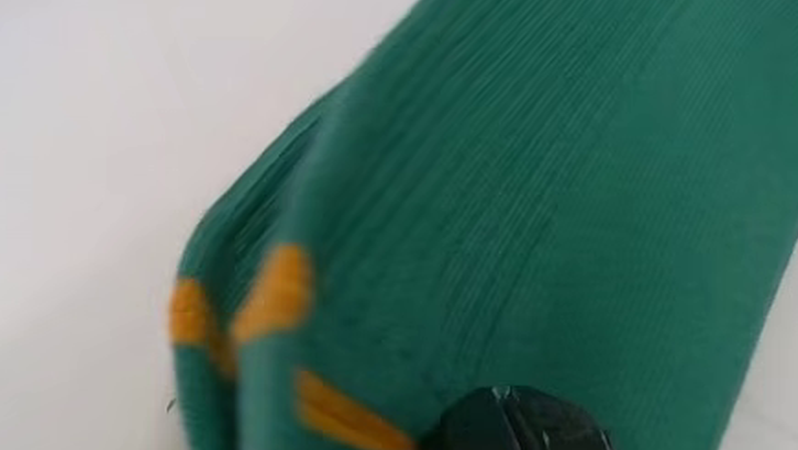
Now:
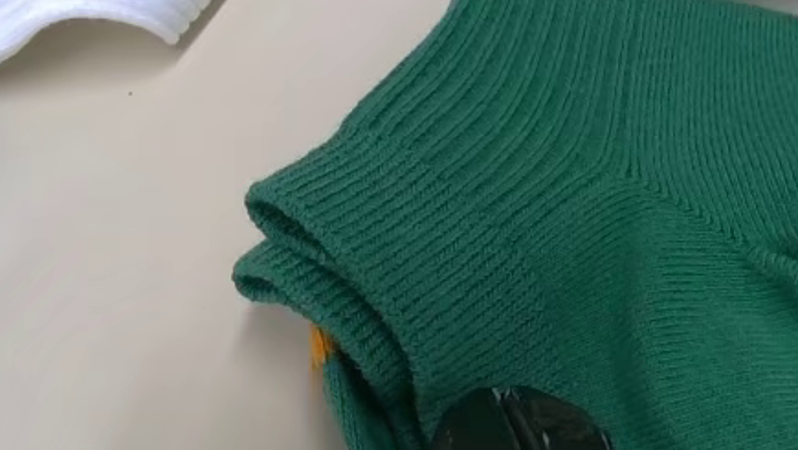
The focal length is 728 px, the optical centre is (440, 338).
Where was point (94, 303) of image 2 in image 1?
[0, 135]
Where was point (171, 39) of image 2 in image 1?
out of view
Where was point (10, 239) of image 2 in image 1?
out of view
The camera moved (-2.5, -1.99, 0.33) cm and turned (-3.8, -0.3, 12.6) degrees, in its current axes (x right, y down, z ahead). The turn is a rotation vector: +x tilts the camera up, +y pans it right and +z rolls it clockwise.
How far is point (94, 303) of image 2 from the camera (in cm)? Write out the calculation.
In image 1: (0, 135)
Lens distortion: small
Without the rotation = (0, 135) rotated by (3.8, 0.3, -12.6) degrees = (-41, 186)
Parallax in x = -41 - 94 = -135 px
Pixels from centre = -41 - 440 = -481 px
Depth = (focal length * move right - pixels from centre * move ahead) / parallax = (728 * (-2.5) - (-481) * 0.33) / (-135) = (-1820 - (-158.73)) / (-135) = -1661.27 / (-135) = 12.3 cm
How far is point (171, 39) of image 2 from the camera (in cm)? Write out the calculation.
In image 1: out of view, so can't triangulate
Depth ~ 14.1 cm
